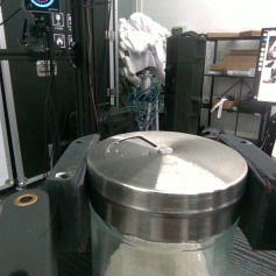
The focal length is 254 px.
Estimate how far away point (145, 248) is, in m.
0.070
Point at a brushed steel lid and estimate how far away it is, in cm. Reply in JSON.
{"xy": [166, 169], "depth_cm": 7.5}
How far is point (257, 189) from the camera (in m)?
0.075
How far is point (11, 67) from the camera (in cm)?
160.8
